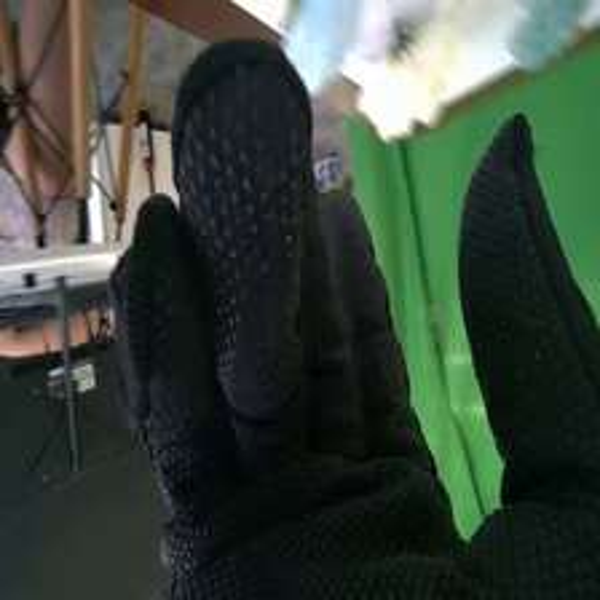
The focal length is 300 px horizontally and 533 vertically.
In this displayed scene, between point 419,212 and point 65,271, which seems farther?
point 419,212

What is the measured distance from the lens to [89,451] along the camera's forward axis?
2.122 feet

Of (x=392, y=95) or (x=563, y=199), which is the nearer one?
(x=392, y=95)

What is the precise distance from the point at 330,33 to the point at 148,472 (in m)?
0.77

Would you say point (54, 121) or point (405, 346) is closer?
point (54, 121)

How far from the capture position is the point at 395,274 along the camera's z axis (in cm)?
136.5

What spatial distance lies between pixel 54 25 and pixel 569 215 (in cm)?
145.0

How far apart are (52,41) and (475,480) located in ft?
5.13

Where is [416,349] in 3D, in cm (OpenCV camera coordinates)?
(49.0, 12.5, 130.3)

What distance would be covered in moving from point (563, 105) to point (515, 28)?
3.364ft

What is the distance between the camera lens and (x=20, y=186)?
2.572 ft

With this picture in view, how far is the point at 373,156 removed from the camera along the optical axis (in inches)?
53.30

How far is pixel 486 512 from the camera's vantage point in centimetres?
118.0

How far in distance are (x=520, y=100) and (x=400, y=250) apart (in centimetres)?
51.9

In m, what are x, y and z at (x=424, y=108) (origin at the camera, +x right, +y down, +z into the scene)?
(0.081, -0.071, 0.201)

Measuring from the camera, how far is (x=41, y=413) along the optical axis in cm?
60.2

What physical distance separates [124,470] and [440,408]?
44.50 inches

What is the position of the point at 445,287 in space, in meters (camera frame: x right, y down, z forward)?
(0.576, -0.023, 1.214)

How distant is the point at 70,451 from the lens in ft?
2.02

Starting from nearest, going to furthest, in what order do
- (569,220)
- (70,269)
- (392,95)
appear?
(392,95) → (70,269) → (569,220)

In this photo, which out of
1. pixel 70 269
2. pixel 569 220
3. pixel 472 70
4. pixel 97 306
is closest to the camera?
pixel 472 70

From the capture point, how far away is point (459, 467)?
1.22 metres

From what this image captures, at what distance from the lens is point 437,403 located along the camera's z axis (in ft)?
4.12
